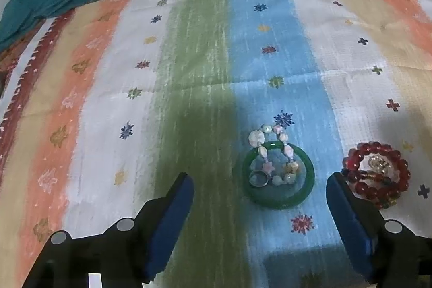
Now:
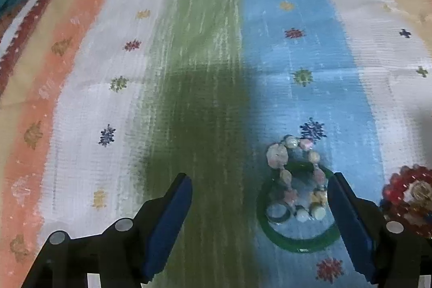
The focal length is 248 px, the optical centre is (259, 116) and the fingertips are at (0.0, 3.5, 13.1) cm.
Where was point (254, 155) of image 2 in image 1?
[239, 138]
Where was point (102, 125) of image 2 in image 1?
[122, 124]
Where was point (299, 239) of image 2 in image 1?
[276, 199]
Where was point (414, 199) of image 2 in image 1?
[371, 168]
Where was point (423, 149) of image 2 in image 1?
[377, 129]
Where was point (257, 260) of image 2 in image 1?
[244, 217]
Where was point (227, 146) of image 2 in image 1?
[219, 133]
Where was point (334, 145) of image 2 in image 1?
[300, 129]
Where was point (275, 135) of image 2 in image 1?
[255, 124]
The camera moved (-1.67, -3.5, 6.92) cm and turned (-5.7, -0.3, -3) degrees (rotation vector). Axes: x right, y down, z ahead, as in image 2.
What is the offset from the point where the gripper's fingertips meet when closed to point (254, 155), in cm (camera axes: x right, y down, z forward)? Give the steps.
Same point in image 1: (239, 138)
Lens distortion: small
Corrected for the turn = (239, 138) rotated by (5.7, 0.3, 3) degrees = (240, 112)
Parallax in y = 112 - 155 = -43 px
Pixels from centre = 112 - 116 = -4 px
Depth = (focal length * move down - pixels from centre * move ahead) / parallax = (248 * (-3.5) - (-4) * 6.92) / (-43) = (-868 - (-27.68)) / (-43) = -840.32 / (-43) = 19.5 cm
Right of the camera = (x - centre x) * depth / focal length = (254 - 259) * 19.5 / 248 = -0.4 cm
Down from the camera = (y - centre y) * depth / focal length = (155 - 116) * 19.5 / 248 = 3.1 cm
From the fingertips = (right, down, depth) - fingertips = (-0.4, 3.1, 19.5) - (0.0, 3.5, 13.1) = (-0.4, -0.4, 6.4) cm
Between the fingers? no
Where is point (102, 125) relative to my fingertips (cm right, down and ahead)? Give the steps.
Same point in image 1: (122, 124)
Lens distortion: large, but it has little effect on this depth
Corrected for the turn = (122, 124) rotated by (5.7, 0.3, 3) degrees = (124, 92)
Parallax in y = 92 - 125 = -33 px
Pixels from centre = 92 - 116 = -24 px
Depth = (focal length * move down - pixels from centre * move ahead) / parallax = (248 * (-3.5) - (-24) * 6.92) / (-33) = (-868 - (-166.08)) / (-33) = -701.92 / (-33) = 21.3 cm
Right of the camera ~ -15.8 cm
Down from the camera ~ 0.9 cm
From the fingertips = (right, down, depth) - fingertips = (-15.8, 0.9, 21.3) - (0.0, 3.5, 13.1) = (-15.8, -2.6, 8.2) cm
Between the fingers? no
